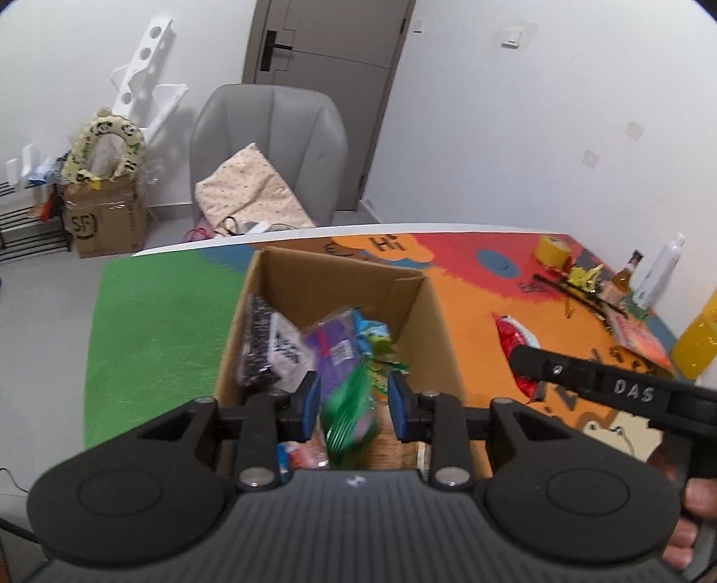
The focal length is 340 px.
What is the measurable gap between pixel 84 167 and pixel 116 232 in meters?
0.38

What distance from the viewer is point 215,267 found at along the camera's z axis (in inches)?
15.84

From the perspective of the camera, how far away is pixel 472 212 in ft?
4.44

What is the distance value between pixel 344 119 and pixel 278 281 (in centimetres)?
182.6

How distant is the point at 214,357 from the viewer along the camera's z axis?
30.1cm

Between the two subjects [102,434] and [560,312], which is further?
[560,312]

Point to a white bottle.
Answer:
(659, 271)

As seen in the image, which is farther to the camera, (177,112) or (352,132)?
(352,132)

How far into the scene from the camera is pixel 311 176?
3.161 ft

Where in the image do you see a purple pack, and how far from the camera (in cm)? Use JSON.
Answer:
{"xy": [332, 350], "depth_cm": 27.1}

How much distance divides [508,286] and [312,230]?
0.34 meters

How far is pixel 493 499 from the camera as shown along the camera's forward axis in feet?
0.17

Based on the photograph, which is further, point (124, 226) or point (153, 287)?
point (124, 226)

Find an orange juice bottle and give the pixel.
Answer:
(697, 339)

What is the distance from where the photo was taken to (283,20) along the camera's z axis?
48.51 inches

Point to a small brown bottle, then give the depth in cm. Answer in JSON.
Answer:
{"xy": [621, 278], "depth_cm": 54.4}

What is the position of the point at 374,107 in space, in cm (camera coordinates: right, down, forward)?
(12.4, -117.4, 179.8)

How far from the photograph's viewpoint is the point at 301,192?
3.256ft

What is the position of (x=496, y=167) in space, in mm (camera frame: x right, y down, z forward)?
(572, -532, 1187)

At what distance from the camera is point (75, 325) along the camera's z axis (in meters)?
1.04

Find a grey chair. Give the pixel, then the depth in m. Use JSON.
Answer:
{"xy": [269, 148], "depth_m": 0.929}

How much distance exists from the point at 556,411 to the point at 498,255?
357 millimetres

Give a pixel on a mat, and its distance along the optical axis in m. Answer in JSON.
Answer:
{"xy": [466, 287], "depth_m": 0.494}
